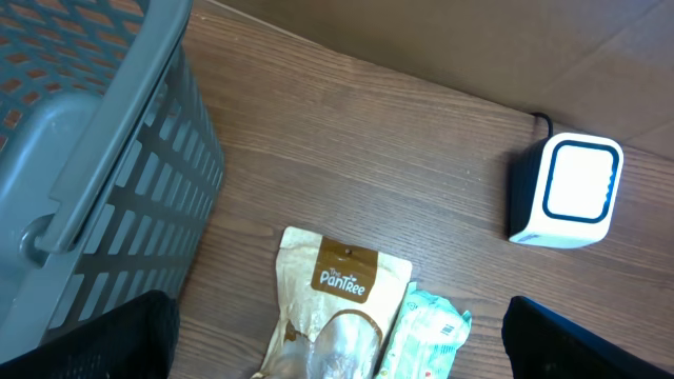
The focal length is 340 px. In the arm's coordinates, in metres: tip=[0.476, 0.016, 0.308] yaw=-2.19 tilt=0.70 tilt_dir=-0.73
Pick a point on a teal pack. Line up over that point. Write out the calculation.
Teal pack: pixel (432, 330)
Where the gripper would land: (313, 284)
Offset right in the image ~ 0.131 m
Offset up in the image ~ -0.048 m
Image right, in the arm's axes = (cos(yaw), sin(yaw)) = (cos(-2.19), sin(-2.19)) = (-0.580, -0.814)
Image up, in the arm's axes = (-sin(yaw), cos(yaw)) = (0.814, -0.580)
Move = offset right * image right + offset up * image up = 0.131 * (-0.580, -0.814) + (-0.048) * (0.814, -0.580) = (-0.115, -0.079) m
New position = tip + move = (0.476, 0.016) + (-0.115, -0.079) = (0.361, -0.063) m
Length of the move = sqrt((-0.115)**2 + (-0.079)**2) = 0.140 m
Already lined up (within 0.02 m)? 0.140 >= 0.02, so no
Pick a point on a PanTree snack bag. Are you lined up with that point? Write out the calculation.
PanTree snack bag: pixel (342, 280)
Where the gripper would land: (313, 284)
Offset right in the image ~ 0.032 m
Offset up in the image ~ 0.004 m
Image right, in the arm's axes = (cos(yaw), sin(yaw)) = (cos(-2.19), sin(-2.19)) = (-0.580, -0.814)
Image up, in the arm's axes = (-sin(yaw), cos(yaw)) = (0.814, -0.580)
Move = offset right * image right + offset up * image up = 0.032 * (-0.580, -0.814) + 0.004 * (0.814, -0.580) = (-0.015, -0.028) m
New position = tip + move = (0.476, 0.016) + (-0.015, -0.028) = (0.461, -0.012) m
Length of the move = sqrt((-0.015)**2 + (-0.028)**2) = 0.032 m
Lined up (within 0.02 m)? 0.032 >= 0.02, so no
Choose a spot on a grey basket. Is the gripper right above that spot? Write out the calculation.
Grey basket: pixel (113, 158)
Where the gripper would land: (313, 284)
Offset right in the image ~ -0.093 m
Offset up in the image ~ 0.059 m
Image right, in the arm's axes = (cos(yaw), sin(yaw)) = (cos(-2.19), sin(-2.19)) = (-0.580, -0.814)
Image up, in the arm's axes = (-sin(yaw), cos(yaw)) = (0.814, -0.580)
Move = offset right * image right + offset up * image up = -0.093 * (-0.580, -0.814) + 0.059 * (0.814, -0.580) = (0.102, 0.041) m
New position = tip + move = (0.476, 0.016) + (0.102, 0.041) = (0.578, 0.057) m
Length of the move = sqrt(0.102**2 + 0.041**2) = 0.110 m
Lined up (within 0.02 m)? 0.110 >= 0.02, so no
